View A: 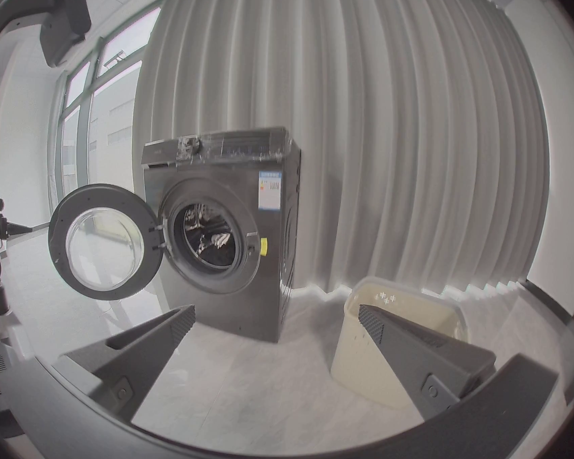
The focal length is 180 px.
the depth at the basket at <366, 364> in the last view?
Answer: 43.3 cm
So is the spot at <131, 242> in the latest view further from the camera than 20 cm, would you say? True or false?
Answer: true
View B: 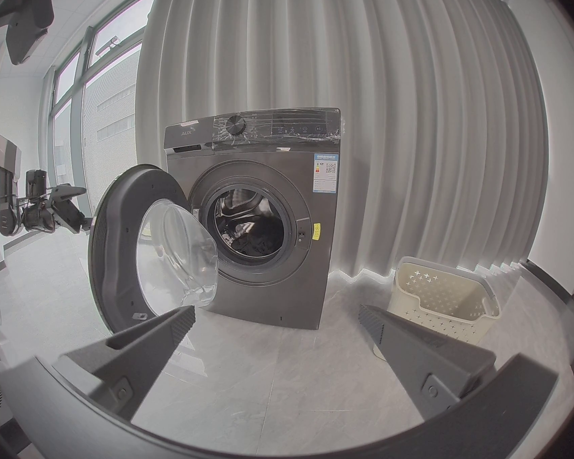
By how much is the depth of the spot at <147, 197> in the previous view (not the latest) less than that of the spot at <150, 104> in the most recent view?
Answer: 20.3 cm
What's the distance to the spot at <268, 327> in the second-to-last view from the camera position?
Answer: 65.6 cm
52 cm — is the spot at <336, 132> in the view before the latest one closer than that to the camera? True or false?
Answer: false
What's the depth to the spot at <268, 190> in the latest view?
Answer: 51.6 cm
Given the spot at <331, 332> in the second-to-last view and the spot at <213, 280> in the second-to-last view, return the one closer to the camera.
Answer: the spot at <213, 280> in the second-to-last view
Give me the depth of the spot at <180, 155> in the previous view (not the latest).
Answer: 49.8 cm
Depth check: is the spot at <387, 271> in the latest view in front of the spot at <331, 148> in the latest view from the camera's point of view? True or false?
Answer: false
